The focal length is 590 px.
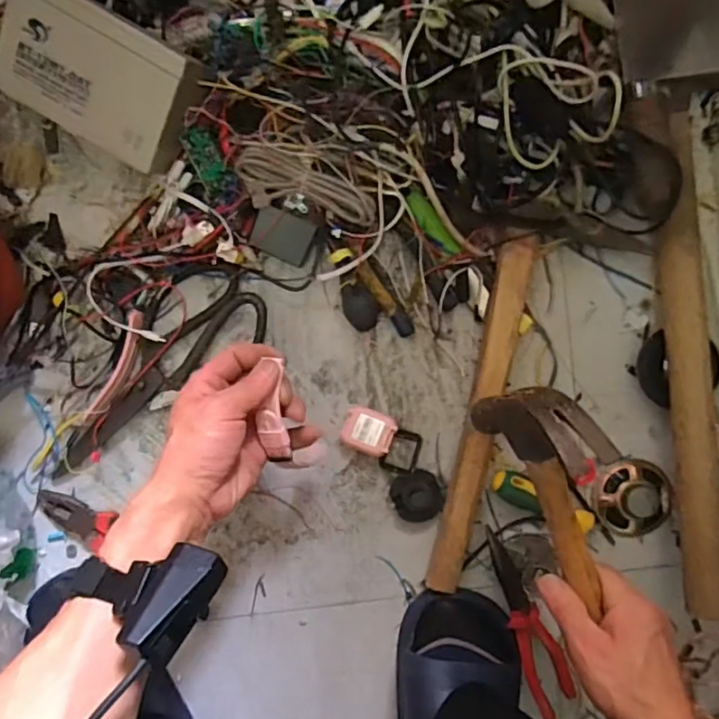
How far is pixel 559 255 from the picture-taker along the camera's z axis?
577 mm

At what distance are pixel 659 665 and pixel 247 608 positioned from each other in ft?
1.166

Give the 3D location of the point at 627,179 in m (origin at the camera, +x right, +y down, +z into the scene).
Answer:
(0.233, -0.155, 0.561)

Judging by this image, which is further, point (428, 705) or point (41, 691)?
point (428, 705)

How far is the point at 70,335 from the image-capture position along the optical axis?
550mm

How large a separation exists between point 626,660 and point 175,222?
503 mm

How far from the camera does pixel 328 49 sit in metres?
0.504

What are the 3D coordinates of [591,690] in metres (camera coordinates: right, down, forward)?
(0.162, 0.232, 0.403)

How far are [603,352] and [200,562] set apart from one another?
42.9 cm

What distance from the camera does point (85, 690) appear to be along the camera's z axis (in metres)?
0.291

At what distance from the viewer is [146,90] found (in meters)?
0.486

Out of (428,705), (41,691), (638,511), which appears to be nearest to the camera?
(41,691)

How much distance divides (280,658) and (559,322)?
0.425 m

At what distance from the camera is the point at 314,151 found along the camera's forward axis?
52.4 cm

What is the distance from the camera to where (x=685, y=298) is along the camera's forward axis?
537 mm

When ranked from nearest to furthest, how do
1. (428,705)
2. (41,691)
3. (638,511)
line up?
(41,691) < (428,705) < (638,511)

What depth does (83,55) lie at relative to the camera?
0.488 m

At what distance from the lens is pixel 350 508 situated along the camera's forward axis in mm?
564

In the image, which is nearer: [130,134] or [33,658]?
[33,658]

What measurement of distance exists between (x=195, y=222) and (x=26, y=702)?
386mm

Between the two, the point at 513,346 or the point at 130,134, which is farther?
the point at 513,346

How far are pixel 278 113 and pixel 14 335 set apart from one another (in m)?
0.323

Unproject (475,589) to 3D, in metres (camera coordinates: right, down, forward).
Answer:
(0.111, 0.224, 0.561)
